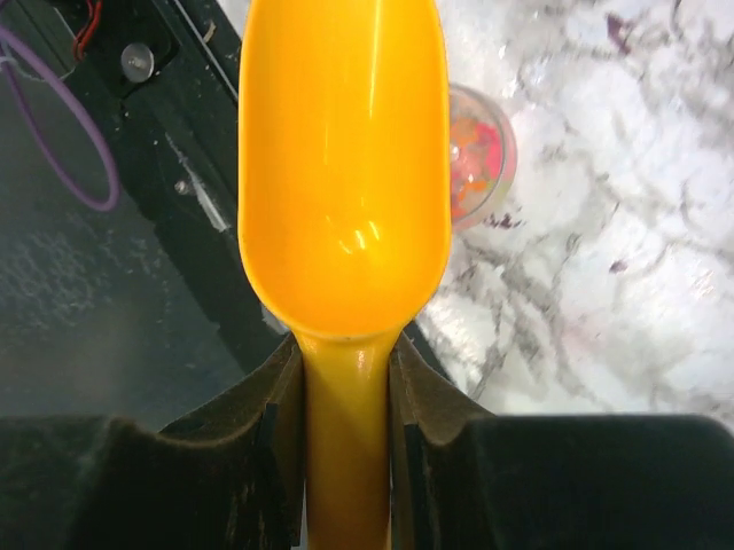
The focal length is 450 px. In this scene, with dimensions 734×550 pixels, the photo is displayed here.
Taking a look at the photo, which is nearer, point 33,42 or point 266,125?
point 266,125

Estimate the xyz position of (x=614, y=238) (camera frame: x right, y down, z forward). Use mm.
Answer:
(161, -26, 296)

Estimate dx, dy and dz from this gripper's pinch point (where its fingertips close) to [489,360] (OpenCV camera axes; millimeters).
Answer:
(94, 41, 184)

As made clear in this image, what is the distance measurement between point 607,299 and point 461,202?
0.119 m

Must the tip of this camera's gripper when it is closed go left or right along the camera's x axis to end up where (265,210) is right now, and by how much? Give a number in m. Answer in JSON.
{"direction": "left", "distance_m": 0.024}

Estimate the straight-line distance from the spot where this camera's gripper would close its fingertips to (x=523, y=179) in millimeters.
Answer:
207

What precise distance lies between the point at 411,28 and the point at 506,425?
0.130 metres

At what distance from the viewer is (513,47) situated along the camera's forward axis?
0.949 ft

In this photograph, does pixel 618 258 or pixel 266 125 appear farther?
pixel 618 258

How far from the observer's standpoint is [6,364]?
45.5 cm

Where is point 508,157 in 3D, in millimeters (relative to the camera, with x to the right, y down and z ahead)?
(93, -81, 302)

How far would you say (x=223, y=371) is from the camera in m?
0.391

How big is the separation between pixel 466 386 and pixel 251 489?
29.6cm

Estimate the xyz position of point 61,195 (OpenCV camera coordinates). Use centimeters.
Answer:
(-27.7, -7.4, 39.8)

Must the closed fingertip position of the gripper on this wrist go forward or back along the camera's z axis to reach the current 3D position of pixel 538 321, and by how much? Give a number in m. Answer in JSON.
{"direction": "forward", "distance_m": 0.169}

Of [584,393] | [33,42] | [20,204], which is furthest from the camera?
[20,204]

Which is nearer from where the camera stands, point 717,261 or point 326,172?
point 326,172

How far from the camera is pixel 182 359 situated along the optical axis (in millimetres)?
399

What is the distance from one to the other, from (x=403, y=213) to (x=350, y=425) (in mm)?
61

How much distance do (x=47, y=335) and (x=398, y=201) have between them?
0.450 m

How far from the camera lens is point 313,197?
13.2 centimetres

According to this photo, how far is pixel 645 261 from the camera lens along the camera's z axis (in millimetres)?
294

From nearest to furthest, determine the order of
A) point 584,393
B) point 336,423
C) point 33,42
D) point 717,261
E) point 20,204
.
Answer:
1. point 336,423
2. point 717,261
3. point 584,393
4. point 33,42
5. point 20,204

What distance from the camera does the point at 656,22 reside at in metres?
0.267

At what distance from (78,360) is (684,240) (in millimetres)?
516

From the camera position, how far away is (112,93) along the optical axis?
365mm

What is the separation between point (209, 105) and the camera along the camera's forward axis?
352 millimetres
